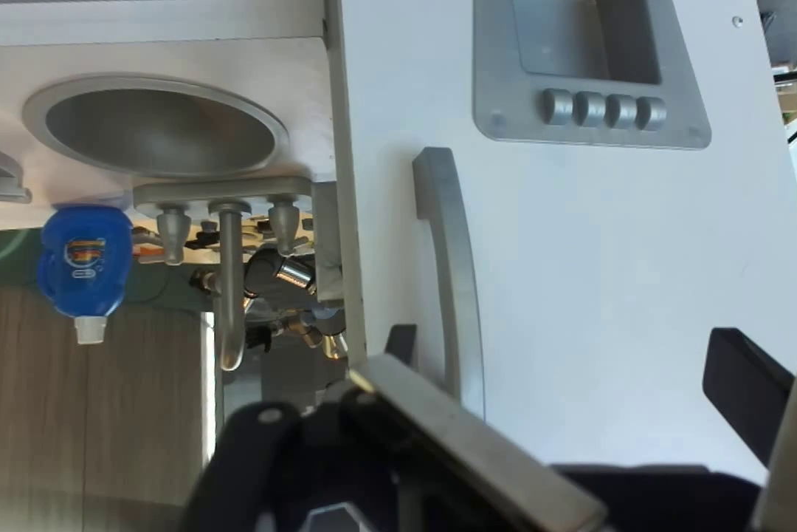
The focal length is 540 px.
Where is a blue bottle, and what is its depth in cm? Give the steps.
Location: (86, 288)
Opposite edges: (75, 329), (92, 204)
Size in the image = sqrt((92 - 75)**2 + (329 - 204)**2) = 126 px
True size ~ 11.4 cm
Depth = focal length * true size / size in the image = 540 * 11.4 / 126 = 48.9 cm
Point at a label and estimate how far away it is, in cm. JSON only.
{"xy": [85, 253], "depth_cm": 49.0}
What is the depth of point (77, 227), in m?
0.490
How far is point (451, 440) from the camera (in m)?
0.089
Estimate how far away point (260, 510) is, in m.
0.079
